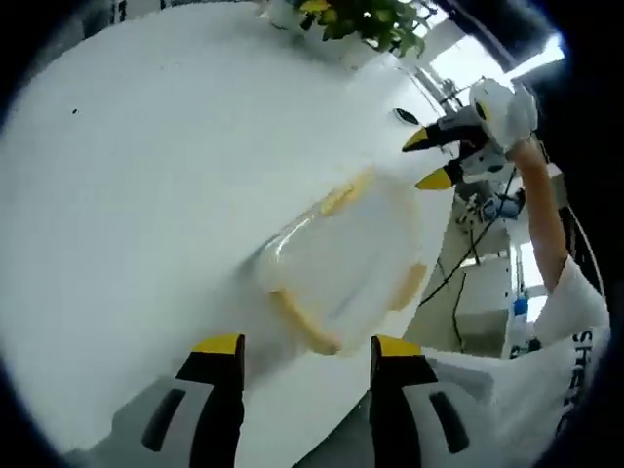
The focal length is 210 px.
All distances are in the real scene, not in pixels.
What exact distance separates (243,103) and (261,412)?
375mm

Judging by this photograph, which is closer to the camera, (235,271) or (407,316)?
(235,271)

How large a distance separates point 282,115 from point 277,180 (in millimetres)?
116

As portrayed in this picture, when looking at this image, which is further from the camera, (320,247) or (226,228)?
(320,247)

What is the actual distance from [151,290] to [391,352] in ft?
0.607

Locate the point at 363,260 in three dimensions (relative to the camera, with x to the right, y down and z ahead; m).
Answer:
(0.071, 0.025, 0.260)

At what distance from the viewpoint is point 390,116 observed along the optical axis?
437 mm

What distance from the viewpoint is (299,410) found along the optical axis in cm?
17.2

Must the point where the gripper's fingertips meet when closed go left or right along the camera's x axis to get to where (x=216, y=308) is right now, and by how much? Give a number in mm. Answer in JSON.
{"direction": "left", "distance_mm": 78}

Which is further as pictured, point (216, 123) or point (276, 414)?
point (216, 123)

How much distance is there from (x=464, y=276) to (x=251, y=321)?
3.121 metres

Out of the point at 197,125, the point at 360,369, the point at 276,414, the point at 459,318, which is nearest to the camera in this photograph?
the point at 276,414

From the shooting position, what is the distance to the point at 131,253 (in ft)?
0.438

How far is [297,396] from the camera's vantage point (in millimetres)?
177

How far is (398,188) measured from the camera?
1.138ft

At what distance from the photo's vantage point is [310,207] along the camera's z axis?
23.8cm

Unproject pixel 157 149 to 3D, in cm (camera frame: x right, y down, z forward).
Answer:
(-16.3, -9.9, 16.2)

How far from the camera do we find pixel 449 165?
0.200m

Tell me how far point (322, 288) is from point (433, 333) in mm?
2078

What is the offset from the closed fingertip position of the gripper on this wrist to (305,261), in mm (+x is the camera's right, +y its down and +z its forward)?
(0, -29, 94)

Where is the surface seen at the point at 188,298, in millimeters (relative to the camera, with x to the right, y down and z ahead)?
(-104, 50, 153)

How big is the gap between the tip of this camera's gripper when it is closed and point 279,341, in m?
0.080

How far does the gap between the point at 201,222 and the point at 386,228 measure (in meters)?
0.252

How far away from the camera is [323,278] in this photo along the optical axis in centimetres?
22.4

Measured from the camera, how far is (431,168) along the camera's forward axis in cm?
47.5

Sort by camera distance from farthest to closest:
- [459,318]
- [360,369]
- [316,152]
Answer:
[459,318], [316,152], [360,369]

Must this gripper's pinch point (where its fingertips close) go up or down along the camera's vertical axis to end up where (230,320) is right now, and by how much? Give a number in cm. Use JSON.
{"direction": "down", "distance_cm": 2.0}
